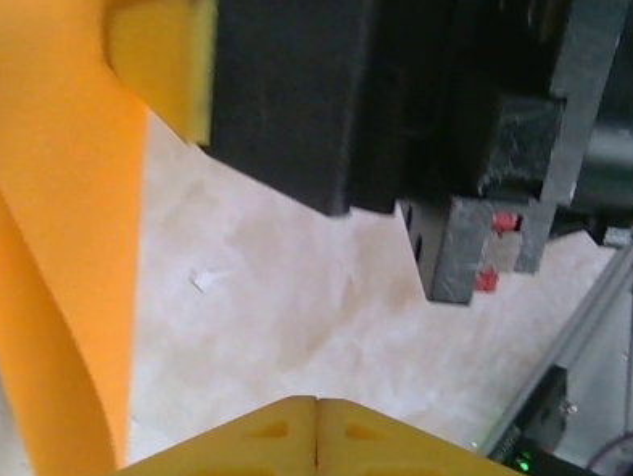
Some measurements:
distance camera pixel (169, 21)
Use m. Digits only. 0.132
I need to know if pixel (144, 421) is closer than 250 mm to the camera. yes
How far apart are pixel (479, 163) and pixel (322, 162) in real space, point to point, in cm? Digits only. 3.6
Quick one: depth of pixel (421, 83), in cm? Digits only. 13.7
